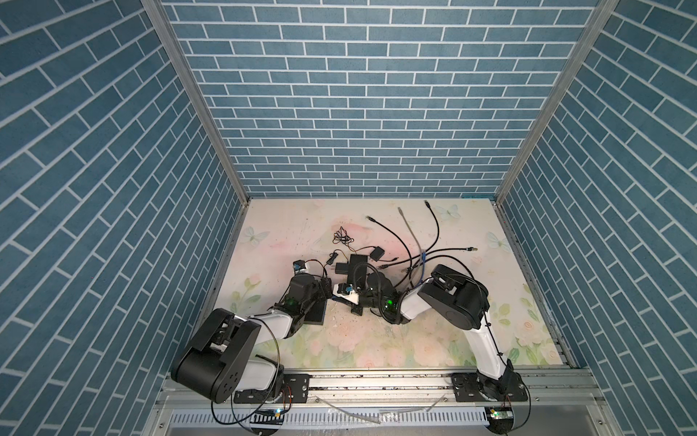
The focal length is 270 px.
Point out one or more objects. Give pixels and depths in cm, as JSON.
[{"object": "black short ethernet cable", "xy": [369, 218], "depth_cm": 116.1}, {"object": "aluminium front rail", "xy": [306, 389], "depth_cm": 74.6}, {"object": "black power adapter", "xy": [378, 252], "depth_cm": 104.0}]
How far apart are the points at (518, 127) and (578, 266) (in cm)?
53.0
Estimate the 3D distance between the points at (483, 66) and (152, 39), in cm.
97.2
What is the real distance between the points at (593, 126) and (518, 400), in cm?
80.3
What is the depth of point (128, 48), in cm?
65.0
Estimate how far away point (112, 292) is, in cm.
60.4
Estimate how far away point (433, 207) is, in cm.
122.6
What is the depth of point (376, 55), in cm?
81.9
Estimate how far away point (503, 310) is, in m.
0.909
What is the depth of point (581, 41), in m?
0.784
